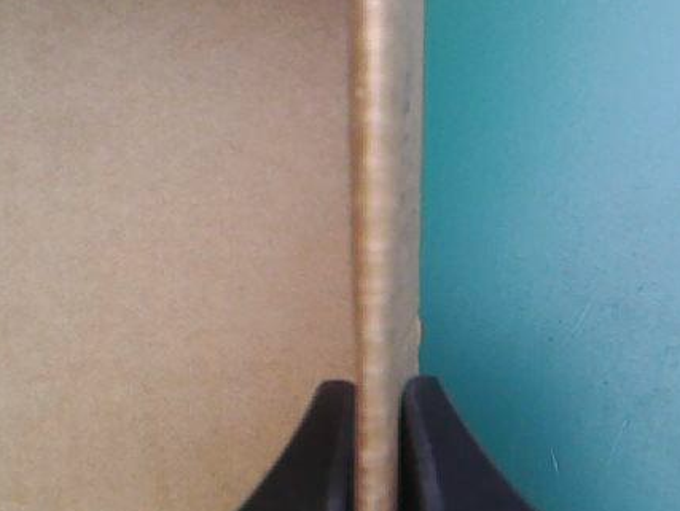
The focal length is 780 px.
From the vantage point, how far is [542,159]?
15.99 inches

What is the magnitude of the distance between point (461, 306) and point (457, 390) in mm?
42

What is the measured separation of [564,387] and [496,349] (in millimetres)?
37

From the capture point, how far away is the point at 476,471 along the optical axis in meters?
0.091

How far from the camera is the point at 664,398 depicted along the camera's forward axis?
0.351m

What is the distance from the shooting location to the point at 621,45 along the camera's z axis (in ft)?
1.350

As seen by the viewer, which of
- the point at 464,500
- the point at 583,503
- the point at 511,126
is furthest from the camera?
the point at 511,126

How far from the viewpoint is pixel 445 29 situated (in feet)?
1.480

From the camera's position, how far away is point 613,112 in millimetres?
401

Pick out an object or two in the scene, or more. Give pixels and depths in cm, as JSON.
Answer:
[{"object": "teal-green cover", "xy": [656, 202], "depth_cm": 38.0}]

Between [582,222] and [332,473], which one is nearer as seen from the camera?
[332,473]

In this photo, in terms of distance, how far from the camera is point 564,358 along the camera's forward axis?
14.62 inches

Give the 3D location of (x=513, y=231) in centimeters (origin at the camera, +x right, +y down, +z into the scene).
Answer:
(8.9, -1.2, 39.9)

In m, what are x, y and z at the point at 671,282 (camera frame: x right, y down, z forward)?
(0.155, 0.013, 0.366)

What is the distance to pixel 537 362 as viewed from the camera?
0.375 meters

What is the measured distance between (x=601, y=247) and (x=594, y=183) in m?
0.034

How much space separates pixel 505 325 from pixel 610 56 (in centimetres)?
15.5

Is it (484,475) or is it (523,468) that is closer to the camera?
(484,475)
